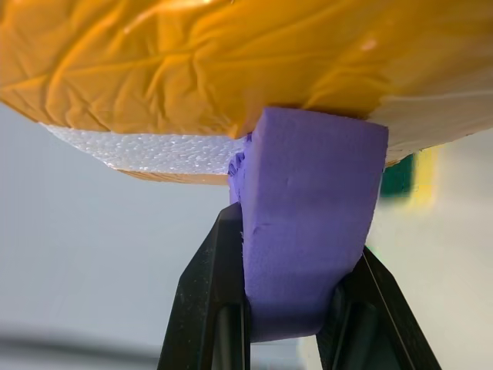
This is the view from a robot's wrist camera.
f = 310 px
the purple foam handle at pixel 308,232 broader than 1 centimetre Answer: yes
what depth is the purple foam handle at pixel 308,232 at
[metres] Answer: approx. 0.059 metres
